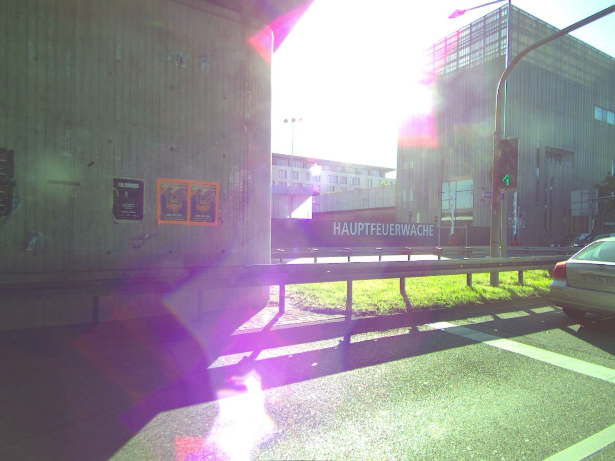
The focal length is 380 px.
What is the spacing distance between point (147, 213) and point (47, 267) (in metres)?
1.41

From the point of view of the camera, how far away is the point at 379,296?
269 inches

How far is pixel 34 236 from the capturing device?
15.6ft

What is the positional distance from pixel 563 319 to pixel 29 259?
26.2 feet

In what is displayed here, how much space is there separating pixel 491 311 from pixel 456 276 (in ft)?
8.38

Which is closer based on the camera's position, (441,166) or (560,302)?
(560,302)

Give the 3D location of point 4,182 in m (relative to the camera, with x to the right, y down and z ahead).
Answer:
(-3.72, -0.56, 4.59)

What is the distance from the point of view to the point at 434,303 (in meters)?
6.68

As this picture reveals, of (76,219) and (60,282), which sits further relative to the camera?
(76,219)

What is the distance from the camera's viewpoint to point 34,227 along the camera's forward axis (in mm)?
4767

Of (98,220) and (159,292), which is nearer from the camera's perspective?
(98,220)

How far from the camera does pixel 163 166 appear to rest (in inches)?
220

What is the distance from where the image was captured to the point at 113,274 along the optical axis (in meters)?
4.46

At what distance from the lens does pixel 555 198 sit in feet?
165

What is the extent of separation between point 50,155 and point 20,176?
1.40ft

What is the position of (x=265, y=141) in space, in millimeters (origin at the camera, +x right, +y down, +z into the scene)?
(-750, -1511, 6724)

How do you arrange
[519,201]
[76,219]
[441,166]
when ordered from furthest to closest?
[441,166] → [519,201] → [76,219]

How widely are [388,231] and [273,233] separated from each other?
1182 cm

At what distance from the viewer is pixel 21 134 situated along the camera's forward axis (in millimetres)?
4668

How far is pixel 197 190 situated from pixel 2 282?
2.70 meters

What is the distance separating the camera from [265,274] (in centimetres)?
552

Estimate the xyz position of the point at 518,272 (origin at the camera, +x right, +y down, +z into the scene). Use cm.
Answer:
(523, 99, 947)

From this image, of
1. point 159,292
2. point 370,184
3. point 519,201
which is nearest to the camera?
point 159,292
